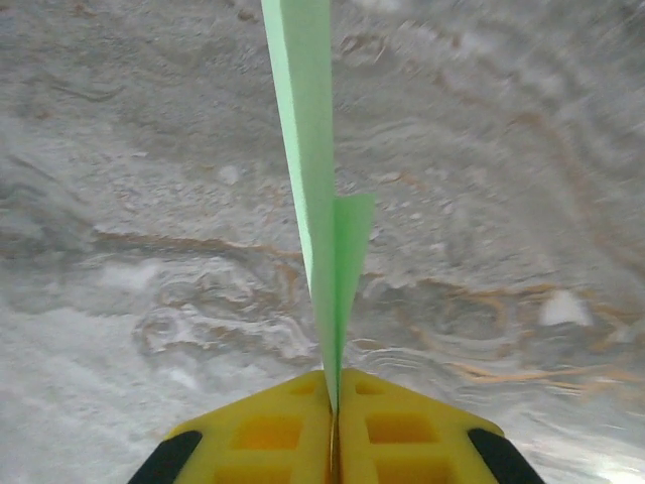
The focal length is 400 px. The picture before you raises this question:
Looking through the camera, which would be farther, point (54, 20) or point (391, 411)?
point (54, 20)

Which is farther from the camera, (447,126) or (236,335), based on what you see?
(236,335)

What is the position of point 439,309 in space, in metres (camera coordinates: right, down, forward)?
(0.055, 0.033, 0.195)

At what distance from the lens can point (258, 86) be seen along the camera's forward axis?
205mm

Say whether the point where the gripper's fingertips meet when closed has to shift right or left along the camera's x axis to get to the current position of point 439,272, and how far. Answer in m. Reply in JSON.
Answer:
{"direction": "right", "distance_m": 0.054}

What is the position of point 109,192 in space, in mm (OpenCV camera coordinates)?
(-124, -29, 223)

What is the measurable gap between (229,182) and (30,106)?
132mm

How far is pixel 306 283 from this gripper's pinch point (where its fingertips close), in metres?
0.114

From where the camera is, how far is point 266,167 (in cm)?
20.7

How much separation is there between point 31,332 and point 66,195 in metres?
0.086

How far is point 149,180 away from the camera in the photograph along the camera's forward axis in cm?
21.8

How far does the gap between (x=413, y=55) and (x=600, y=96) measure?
3.43 inches

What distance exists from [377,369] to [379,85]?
0.468 feet

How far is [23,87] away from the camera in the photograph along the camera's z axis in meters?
0.229

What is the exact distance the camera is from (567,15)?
17.9cm

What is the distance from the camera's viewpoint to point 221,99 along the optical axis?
20.9 cm

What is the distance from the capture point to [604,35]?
0.177 metres

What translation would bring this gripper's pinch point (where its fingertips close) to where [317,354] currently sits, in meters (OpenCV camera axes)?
(-0.006, 0.023, 0.113)

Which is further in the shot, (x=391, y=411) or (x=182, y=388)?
(x=182, y=388)

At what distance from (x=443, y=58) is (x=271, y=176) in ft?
0.336

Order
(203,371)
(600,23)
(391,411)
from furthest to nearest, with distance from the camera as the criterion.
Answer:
(203,371) > (600,23) > (391,411)

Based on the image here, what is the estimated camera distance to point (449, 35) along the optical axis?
7.42 inches

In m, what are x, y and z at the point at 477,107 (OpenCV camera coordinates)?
(0.072, -0.065, 0.188)

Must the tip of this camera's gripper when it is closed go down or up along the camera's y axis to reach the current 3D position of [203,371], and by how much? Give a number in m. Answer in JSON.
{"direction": "down", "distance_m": 0.036}

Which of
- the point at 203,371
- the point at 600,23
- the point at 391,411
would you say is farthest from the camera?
the point at 203,371

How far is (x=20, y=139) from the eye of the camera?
0.757 ft
